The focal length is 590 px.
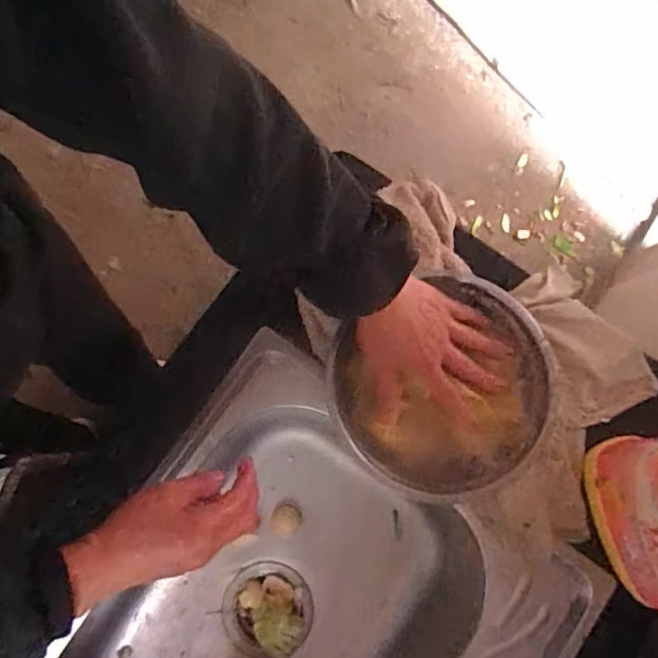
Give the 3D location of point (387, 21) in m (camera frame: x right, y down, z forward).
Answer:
(0.144, -0.767, 1.451)

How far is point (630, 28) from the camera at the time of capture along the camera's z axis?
1489 mm

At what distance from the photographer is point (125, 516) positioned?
0.43 metres

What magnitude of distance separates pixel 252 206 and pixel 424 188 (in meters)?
0.26

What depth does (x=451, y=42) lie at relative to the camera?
1.44 m

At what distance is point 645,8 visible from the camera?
1.46 metres

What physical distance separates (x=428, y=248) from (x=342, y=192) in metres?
0.20

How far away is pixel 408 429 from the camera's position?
548 millimetres

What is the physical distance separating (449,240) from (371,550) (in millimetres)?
563

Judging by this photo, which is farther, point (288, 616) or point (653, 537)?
point (288, 616)

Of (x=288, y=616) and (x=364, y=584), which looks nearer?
(x=288, y=616)

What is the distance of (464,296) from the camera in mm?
554

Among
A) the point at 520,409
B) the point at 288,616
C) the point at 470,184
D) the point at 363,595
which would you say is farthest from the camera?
the point at 470,184

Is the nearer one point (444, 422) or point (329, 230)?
point (329, 230)

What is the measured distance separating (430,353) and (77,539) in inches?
12.15

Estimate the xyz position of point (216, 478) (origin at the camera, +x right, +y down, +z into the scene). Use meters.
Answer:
(-0.089, 0.117, 0.466)

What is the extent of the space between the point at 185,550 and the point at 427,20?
4.674ft

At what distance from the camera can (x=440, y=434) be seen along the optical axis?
0.55 meters

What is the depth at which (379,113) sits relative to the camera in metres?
1.47

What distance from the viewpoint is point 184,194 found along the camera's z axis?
0.40m

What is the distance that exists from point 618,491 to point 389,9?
1.32m

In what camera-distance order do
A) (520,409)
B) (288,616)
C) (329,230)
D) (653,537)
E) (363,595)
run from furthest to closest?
(363,595), (288,616), (520,409), (653,537), (329,230)

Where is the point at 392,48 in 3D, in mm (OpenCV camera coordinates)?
(156, -696, 1448)
